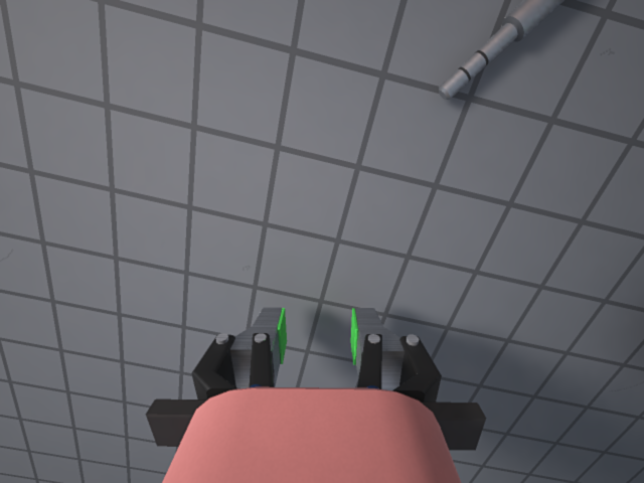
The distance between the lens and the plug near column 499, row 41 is 10 cm.
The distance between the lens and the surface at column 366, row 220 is 13 cm.
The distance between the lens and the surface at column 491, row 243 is 13 cm.
